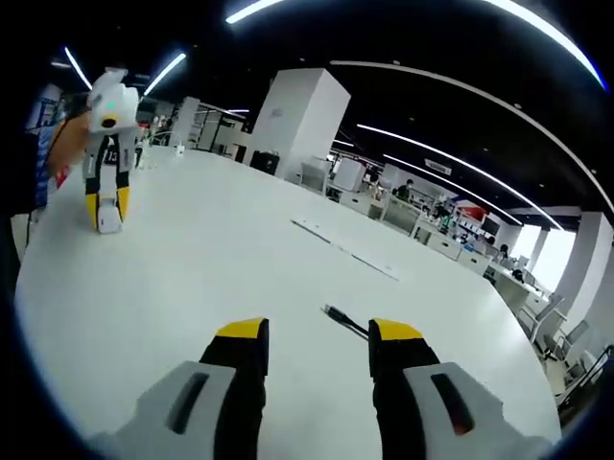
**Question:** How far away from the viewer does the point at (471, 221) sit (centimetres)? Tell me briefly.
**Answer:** The distance from the camera to the point at (471, 221) is 416.9 cm.

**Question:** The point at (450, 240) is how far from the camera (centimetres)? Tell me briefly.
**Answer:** From where the picture was taken, the point at (450, 240) is about 192.8 cm away.

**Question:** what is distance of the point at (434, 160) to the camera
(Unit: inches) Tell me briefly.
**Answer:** The z-distance from the camera to the point at (434, 160) is 166.9 in.

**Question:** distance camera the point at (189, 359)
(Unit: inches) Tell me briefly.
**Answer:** The range from the camera to the point at (189, 359) is 4.1 in.

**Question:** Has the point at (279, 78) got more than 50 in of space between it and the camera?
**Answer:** yes

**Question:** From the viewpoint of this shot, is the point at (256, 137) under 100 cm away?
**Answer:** no

